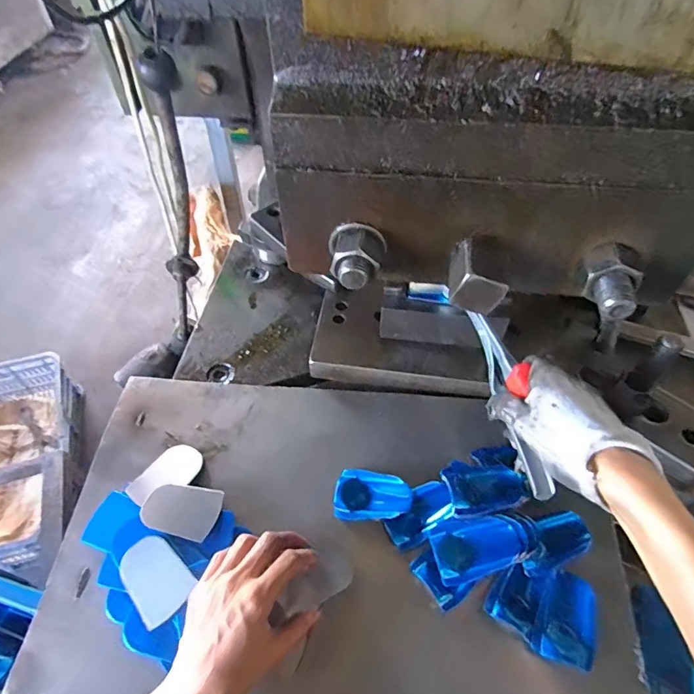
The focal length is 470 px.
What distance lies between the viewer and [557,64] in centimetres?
23.3

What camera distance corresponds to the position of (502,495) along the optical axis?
1.248 feet

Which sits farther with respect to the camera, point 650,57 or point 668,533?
point 668,533

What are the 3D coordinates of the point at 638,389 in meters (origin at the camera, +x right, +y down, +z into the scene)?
(0.239, 0.036, 0.390)

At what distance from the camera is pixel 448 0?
0.710ft

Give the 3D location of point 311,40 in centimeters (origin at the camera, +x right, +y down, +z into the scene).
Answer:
(-1.8, -15.1, 23.7)

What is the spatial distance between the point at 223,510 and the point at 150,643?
0.354 feet

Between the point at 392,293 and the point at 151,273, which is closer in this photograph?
the point at 392,293

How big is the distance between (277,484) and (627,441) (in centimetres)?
27.5

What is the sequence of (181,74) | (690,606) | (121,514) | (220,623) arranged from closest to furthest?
(690,606) → (220,623) → (121,514) → (181,74)

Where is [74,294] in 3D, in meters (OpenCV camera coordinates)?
(-1.075, -0.205, 1.805)

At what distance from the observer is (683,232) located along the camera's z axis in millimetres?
266

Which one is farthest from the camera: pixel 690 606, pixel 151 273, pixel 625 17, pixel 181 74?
pixel 151 273

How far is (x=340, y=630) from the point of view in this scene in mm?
351

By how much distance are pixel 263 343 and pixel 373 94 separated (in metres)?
0.33

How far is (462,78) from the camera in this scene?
24.1 cm

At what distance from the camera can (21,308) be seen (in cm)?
175.7

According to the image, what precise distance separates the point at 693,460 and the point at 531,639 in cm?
19.7

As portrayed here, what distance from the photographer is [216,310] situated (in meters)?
0.56

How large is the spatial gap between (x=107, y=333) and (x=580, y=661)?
1.82 meters

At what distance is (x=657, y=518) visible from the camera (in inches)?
9.81

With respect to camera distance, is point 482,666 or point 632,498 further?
point 482,666

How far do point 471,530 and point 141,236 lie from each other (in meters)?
2.02
